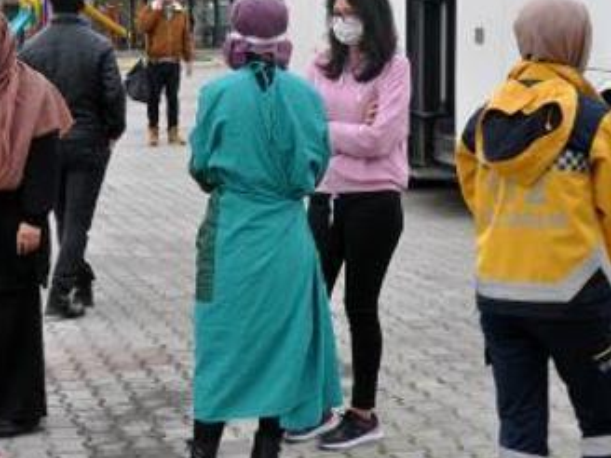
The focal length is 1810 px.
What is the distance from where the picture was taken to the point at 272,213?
6.05 meters

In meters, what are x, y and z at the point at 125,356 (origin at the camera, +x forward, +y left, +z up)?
(9.00, 0.90, -0.64)

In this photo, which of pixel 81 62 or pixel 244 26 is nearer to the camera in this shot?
pixel 244 26

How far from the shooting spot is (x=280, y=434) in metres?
6.34

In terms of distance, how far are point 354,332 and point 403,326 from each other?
9.34 feet

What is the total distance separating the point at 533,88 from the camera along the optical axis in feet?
16.1

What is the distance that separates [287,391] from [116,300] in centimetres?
473

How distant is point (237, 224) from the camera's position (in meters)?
6.02

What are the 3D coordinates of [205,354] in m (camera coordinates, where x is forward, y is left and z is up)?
(6.11, 0.34, -0.42)

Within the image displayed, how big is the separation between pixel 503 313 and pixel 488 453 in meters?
2.16

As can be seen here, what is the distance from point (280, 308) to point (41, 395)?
1680 mm

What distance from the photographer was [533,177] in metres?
4.89

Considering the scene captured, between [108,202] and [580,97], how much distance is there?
1147 cm

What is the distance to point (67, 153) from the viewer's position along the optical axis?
992 centimetres

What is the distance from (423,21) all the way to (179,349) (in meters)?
6.74

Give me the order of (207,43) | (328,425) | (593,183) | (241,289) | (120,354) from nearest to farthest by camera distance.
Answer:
(593,183)
(241,289)
(328,425)
(120,354)
(207,43)

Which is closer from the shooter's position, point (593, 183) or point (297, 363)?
point (593, 183)

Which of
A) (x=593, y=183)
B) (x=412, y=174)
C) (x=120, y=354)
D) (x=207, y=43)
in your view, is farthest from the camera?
(x=207, y=43)

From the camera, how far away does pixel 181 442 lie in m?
7.24

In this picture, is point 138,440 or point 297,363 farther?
point 138,440

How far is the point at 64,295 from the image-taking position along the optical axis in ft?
33.0

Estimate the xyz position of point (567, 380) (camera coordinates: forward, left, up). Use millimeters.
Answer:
(5007, -721, -419)

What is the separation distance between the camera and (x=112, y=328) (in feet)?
32.1
